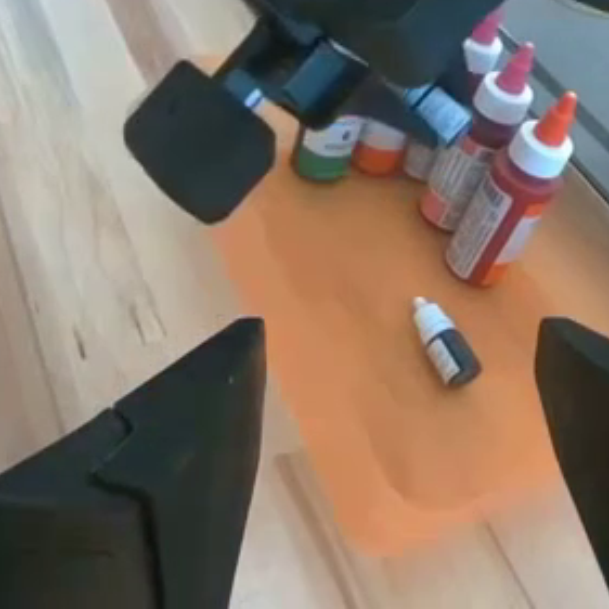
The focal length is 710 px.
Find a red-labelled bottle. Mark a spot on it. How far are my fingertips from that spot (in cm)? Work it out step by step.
Where the fingertips would meet: pixel (403, 344), depth ≈ 10.9 cm
Red-labelled bottle: pixel (523, 178), depth ≈ 33.9 cm
Forward = object depth - fingertip depth = 33.9 - 10.9 = 23.0 cm
Right of the fingertips ≈ 8.0 cm
Down from the fingertips ≈ -4.0 cm
Straight-line distance = sqrt(forward^2 + right^2 + down^2) = sqrt(23.0^2 + 8.0^2 + (-4.0)^2) = 24.7 cm
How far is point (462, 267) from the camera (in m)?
0.38
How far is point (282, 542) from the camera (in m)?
0.27
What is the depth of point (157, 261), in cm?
35.2
